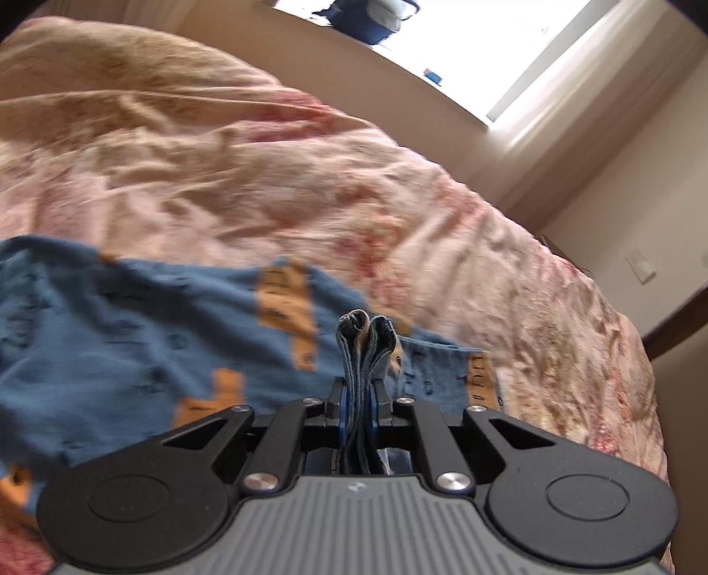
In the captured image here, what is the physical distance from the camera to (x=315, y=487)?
6.0cm

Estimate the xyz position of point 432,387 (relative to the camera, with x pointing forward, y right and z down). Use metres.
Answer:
(0.274, 0.064, 0.072)

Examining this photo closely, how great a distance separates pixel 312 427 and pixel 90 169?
11.45 inches

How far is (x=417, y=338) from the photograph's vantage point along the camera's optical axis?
0.968 feet

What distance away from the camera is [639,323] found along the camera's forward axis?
101.4cm

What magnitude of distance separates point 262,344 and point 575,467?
0.191m

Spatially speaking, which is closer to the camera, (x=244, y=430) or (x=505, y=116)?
(x=244, y=430)

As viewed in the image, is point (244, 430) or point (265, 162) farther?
point (265, 162)

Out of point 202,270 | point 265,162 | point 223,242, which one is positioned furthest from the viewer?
point 265,162

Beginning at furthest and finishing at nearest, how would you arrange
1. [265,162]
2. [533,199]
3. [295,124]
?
1. [533,199]
2. [295,124]
3. [265,162]

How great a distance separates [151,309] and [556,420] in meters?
0.470

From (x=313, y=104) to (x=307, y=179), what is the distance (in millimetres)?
186

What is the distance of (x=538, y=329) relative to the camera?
0.439m

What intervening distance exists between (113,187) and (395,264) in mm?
281

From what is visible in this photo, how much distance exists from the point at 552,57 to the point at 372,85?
123.1cm

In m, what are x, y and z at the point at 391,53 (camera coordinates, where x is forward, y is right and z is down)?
(1.394, 0.179, -1.343)

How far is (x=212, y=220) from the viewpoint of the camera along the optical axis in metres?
0.255

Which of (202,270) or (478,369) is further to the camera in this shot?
(478,369)

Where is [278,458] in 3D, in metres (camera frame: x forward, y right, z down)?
(0.068, -0.018, 0.035)

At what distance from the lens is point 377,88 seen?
1.342 metres

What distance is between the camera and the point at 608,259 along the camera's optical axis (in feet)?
4.090

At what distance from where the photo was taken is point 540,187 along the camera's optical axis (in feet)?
4.963

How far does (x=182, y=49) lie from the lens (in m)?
0.288
